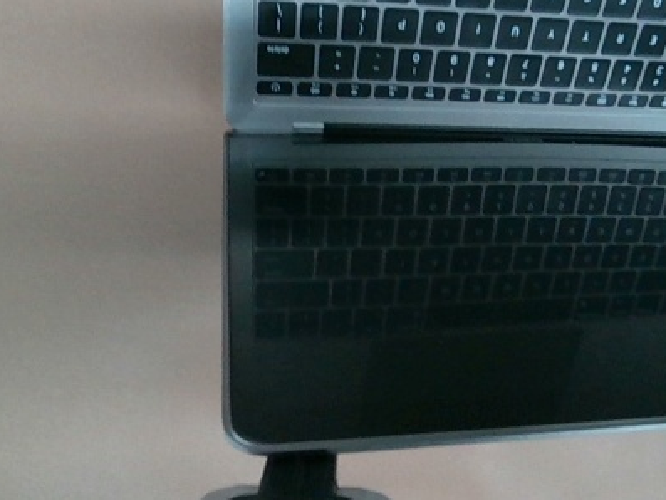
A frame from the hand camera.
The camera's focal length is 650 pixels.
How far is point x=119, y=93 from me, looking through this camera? Approx. 299 millimeters
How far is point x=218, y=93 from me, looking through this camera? Approx. 306 millimeters
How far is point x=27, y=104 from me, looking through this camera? Approx. 295 millimeters
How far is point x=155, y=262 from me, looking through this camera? Approx. 350 millimeters
